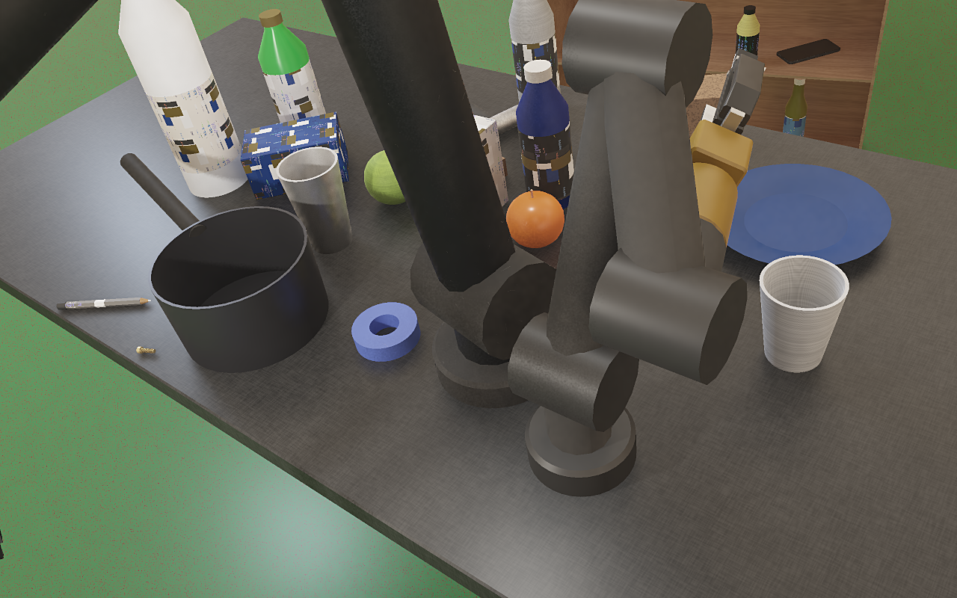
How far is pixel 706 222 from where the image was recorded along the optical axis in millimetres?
570

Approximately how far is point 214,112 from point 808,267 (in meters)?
0.758

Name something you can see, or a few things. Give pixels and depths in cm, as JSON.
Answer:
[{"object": "box", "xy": [285, 142], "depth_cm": 109.3}, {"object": "bottle", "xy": [288, 70], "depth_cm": 114.6}]

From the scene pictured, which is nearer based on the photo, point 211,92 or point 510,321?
point 510,321

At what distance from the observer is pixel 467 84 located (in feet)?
4.196

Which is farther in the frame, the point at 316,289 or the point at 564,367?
the point at 316,289

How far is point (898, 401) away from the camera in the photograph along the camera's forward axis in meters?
0.721

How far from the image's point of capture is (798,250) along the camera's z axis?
87.9 centimetres

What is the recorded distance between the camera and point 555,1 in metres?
2.415

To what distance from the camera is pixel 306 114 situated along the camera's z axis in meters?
1.194

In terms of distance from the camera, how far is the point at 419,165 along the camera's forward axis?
613mm

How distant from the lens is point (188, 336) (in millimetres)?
851

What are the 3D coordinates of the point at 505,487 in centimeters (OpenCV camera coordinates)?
(2.4, 16.3, 71.4)

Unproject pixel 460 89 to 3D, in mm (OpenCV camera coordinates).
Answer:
(-13, -152, 597)

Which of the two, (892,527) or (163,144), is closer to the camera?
(892,527)

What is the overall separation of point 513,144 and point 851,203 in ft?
1.433

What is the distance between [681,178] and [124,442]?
1.824 meters
